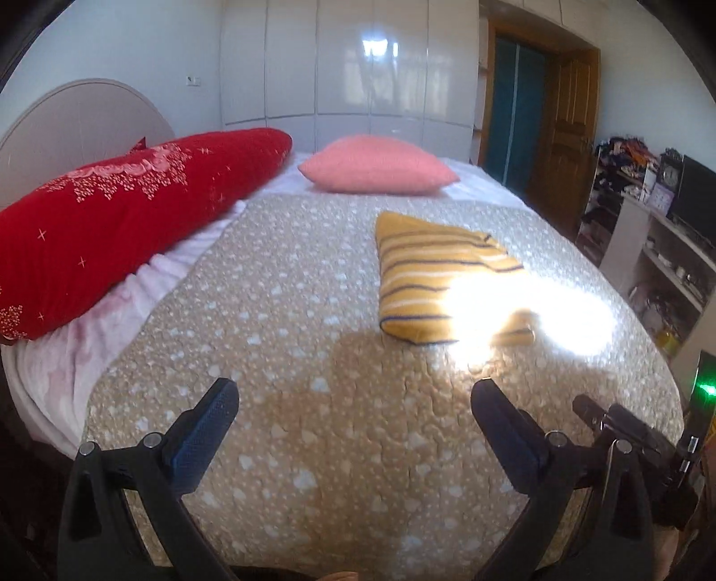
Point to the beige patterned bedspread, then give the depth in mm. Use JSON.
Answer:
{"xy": [287, 349], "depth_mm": 289}

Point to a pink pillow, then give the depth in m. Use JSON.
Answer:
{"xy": [376, 166], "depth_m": 0.643}

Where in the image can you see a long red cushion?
(117, 219)

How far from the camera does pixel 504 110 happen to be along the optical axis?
2240 mm

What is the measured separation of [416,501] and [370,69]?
2.402 m

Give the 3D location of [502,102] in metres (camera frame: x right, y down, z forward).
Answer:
(1.652, -2.211, 2.178)

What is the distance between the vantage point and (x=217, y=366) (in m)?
0.259

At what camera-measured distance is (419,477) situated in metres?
0.184

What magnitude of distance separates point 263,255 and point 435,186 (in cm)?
48.3

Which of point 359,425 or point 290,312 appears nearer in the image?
point 359,425

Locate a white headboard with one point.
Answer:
[76, 121]

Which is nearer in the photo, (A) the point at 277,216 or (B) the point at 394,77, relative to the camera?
(A) the point at 277,216

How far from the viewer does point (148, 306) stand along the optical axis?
334mm

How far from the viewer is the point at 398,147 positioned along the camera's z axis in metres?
0.663

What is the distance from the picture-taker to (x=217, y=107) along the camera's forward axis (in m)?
1.696

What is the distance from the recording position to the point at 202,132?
162.3 cm

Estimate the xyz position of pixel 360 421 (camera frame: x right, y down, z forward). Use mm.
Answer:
(4, 109, 226)

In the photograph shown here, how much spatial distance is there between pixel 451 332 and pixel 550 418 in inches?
6.00

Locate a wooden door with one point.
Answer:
(568, 134)

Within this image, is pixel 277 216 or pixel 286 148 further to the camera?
pixel 286 148

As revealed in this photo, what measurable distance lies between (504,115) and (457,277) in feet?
10.698

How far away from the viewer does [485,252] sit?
35.1 centimetres
